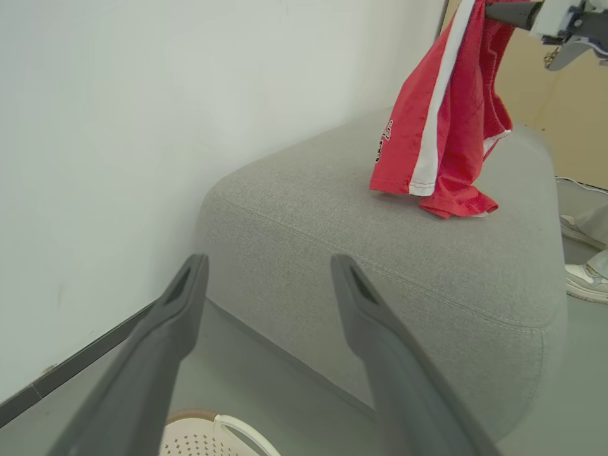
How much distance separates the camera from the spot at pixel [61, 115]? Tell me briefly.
Estimated at 0.375 m.

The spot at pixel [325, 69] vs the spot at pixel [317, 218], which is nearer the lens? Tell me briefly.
Going with the spot at pixel [317, 218].

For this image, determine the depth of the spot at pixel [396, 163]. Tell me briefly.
Somewhere near 0.424 m.

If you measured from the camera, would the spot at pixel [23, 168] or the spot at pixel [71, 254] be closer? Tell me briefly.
That's the spot at pixel [23, 168].

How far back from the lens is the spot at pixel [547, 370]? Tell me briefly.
Looks like 0.356 m.

